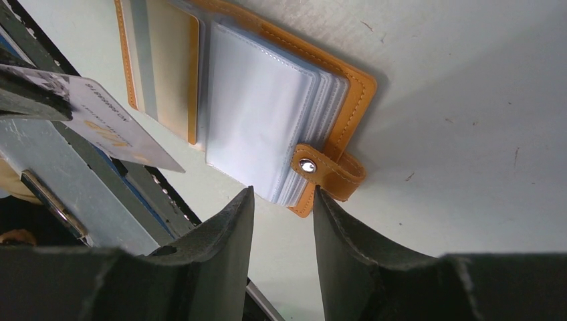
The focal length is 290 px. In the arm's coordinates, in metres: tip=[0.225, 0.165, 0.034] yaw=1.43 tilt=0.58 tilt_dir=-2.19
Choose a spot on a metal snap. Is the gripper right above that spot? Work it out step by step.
Metal snap: at (314, 168)
Going straight down, the gripper lands at: (296, 177)
Gap right in the image: about 0.012 m
Gap up in the image: about 0.015 m
Image right, in the arm's axes = (cos(yaw), sin(yaw)) = (cos(1.43), sin(1.43)) = (0.140, 0.990)
Image up, in the arm's axes = (-sin(yaw), cos(yaw)) = (-0.990, 0.140)
Move = gap right * image right + gap up * image up = 0.012 * (0.140, 0.990) + 0.015 * (-0.990, 0.140) = (-0.013, 0.014) m
New position = tip + move = (0.225, 0.165) + (-0.013, 0.014) = (0.212, 0.179) m
Length of the move = sqrt((-0.013)^2 + 0.014^2) = 0.019 m
Lined up (within 0.02 m)? 0.019 < 0.02, so yes
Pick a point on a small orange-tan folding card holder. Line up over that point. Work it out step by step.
Small orange-tan folding card holder: at (267, 107)
Going straight down, the gripper lands at: (296, 177)
Gap right in the image: about -0.015 m
Gap up in the image: about 0.040 m
Image right, in the arm's axes = (cos(yaw), sin(yaw)) = (cos(1.43), sin(1.43)) = (0.140, 0.990)
Image up, in the arm's axes = (-sin(yaw), cos(yaw)) = (-0.990, 0.140)
Move = gap right * image right + gap up * image up = -0.015 * (0.140, 0.990) + 0.040 * (-0.990, 0.140) = (-0.042, -0.009) m
New position = tip + move = (0.225, 0.165) + (-0.042, -0.009) = (0.183, 0.156) m
Length of the move = sqrt((-0.042)^2 + (-0.009)^2) = 0.043 m
Lined up already (within 0.02 m)? 0.043 >= 0.02, so no
